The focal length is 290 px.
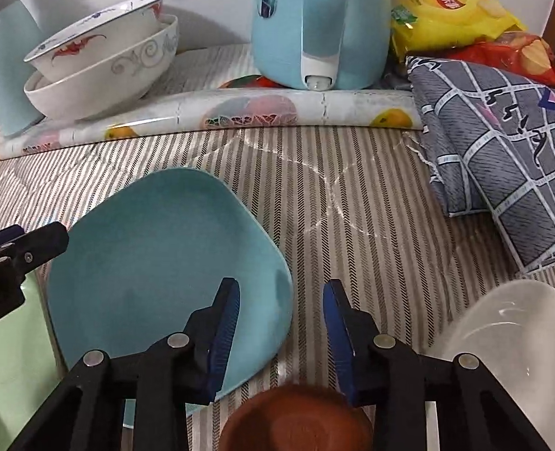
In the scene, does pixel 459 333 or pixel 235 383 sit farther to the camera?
pixel 235 383

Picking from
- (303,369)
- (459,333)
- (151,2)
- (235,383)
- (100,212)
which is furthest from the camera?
(151,2)

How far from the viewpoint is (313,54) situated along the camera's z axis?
0.667 ft

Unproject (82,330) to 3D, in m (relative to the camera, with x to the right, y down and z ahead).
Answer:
(-0.121, 0.066, 0.139)

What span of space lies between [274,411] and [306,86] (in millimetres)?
250

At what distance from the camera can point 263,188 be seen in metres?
0.208

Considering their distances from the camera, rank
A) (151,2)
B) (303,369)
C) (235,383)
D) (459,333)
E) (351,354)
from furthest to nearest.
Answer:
1. (151,2)
2. (303,369)
3. (235,383)
4. (459,333)
5. (351,354)

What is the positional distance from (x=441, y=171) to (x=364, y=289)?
4.24 inches

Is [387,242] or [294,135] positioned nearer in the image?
[387,242]

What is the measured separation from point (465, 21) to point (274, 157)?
27.2cm

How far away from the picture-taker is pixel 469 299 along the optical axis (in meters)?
0.158

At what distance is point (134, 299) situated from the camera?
0.522ft

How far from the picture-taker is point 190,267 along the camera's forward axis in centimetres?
16.8

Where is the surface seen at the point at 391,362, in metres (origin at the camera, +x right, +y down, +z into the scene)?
(0.030, 0.037, 0.067)

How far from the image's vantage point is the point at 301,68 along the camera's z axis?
0.228 meters

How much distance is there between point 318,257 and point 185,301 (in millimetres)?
87

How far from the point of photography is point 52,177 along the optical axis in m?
0.228

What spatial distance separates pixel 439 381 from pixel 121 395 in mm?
90

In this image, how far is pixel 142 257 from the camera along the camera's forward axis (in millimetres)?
170

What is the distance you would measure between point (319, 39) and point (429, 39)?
0.513ft

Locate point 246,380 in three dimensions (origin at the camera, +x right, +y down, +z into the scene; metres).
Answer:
(-0.015, 0.073, 0.120)

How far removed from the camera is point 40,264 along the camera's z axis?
0.112 m
